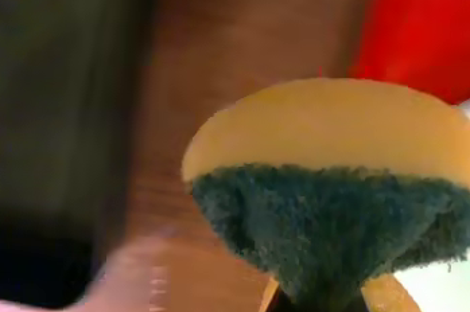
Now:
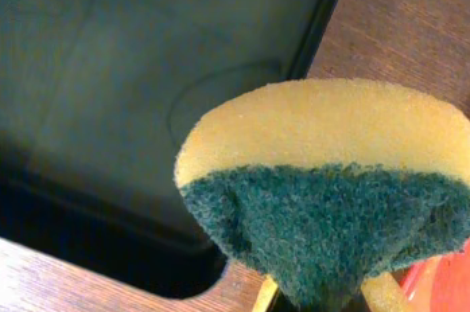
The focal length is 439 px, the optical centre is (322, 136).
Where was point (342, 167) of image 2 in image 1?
moved
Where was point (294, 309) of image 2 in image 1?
on the gripper
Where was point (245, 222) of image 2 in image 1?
on the gripper
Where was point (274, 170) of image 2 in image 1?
moved
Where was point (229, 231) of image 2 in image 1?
on the gripper
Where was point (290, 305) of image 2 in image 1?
on the gripper
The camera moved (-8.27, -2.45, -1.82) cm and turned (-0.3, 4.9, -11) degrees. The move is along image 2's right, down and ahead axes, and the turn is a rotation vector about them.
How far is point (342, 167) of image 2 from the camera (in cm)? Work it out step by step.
Match in image 1: it moved, so can't triangulate
Depth by eye ≈ 6.4 cm
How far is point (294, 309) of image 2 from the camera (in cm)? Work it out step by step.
Match in image 1: it moves with the camera, so can't triangulate
Depth by eye ≈ 7.3 cm
